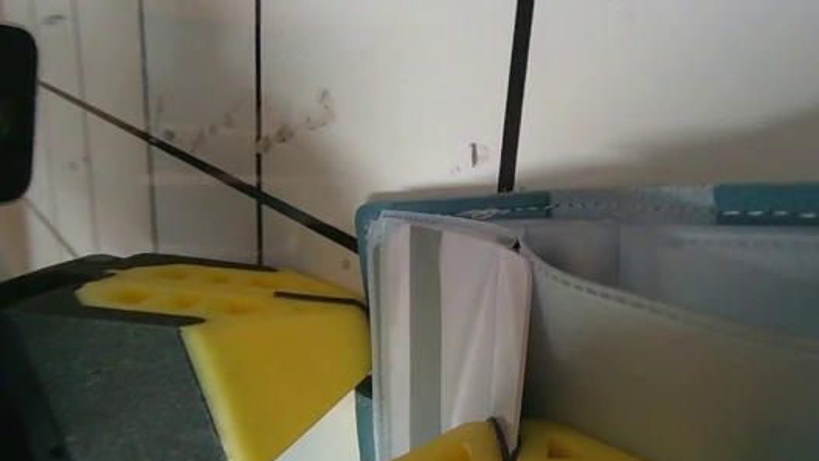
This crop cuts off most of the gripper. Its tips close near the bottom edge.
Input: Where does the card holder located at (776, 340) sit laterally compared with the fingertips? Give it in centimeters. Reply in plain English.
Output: For the fingers to line up with the card holder located at (776, 340), the hand should shift 3.1 cm to the right.
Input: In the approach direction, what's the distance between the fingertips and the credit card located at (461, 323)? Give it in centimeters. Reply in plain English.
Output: The approach depth from the fingertips to the credit card located at (461, 323) is about 2.2 cm.
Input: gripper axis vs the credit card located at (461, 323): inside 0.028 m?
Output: Yes
